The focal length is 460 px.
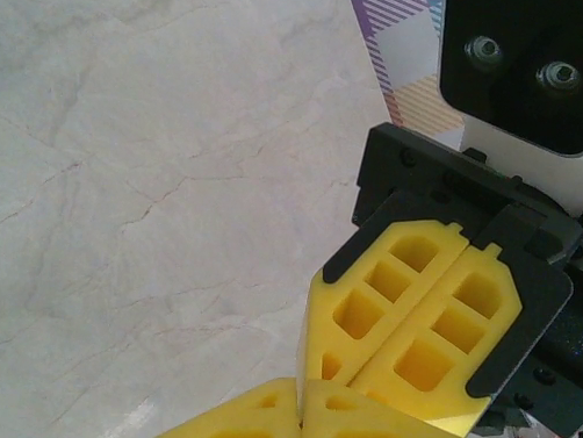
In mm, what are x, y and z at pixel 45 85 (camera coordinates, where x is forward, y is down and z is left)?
(271, -79, 145)

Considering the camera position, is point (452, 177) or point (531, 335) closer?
point (531, 335)

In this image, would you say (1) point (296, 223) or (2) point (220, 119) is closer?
(2) point (220, 119)

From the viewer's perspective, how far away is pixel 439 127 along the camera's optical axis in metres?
0.700

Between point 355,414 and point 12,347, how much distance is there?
0.221 meters

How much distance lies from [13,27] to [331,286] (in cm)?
25.8

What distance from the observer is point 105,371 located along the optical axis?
0.264m

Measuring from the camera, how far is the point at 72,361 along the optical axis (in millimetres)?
251

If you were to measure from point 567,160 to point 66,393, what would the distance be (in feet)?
0.846

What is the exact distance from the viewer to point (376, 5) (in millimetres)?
687

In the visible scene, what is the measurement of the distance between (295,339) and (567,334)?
0.291 metres

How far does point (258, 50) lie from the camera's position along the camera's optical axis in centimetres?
44.2

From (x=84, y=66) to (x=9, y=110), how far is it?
0.060 metres

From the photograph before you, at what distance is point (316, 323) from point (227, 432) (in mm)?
45

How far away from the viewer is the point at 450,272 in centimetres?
11.4

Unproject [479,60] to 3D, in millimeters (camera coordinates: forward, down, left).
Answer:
(109, -38, -45)

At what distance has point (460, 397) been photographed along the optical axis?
3.79 inches

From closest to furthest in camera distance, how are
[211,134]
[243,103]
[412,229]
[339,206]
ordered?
[412,229], [211,134], [243,103], [339,206]

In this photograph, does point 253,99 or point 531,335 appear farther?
point 253,99

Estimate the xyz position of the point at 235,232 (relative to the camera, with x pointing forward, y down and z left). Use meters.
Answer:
(0.369, 0.011, 0.045)

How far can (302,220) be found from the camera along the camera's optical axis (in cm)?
44.4

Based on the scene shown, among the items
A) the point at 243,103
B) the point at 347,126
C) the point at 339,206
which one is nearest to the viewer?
the point at 243,103

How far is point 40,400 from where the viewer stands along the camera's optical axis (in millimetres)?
235
